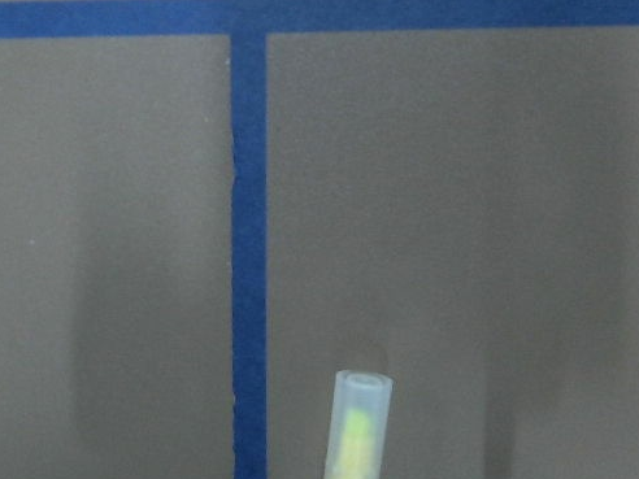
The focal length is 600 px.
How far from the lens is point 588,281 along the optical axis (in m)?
0.17

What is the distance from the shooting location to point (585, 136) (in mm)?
172

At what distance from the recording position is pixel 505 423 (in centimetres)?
17.7

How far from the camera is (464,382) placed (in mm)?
176

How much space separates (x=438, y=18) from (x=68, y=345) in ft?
0.46

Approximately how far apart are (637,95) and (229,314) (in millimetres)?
129

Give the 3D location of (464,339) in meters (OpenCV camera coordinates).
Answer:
(0.042, 0.029, 0.175)

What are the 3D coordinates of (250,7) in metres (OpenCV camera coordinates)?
(-0.019, -0.064, 0.168)

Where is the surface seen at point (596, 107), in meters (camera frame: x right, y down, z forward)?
(0.076, -0.036, 0.171)

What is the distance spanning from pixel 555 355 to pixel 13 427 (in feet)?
0.54

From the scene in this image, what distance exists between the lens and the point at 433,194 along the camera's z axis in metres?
0.17

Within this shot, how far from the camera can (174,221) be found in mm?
172

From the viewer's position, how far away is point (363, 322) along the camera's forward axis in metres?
0.17

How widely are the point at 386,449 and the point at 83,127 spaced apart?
12.9cm

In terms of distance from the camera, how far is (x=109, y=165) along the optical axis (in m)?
0.17

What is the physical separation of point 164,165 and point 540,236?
4.29 inches

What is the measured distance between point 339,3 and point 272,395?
11.3cm

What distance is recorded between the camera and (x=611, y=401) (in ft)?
0.58
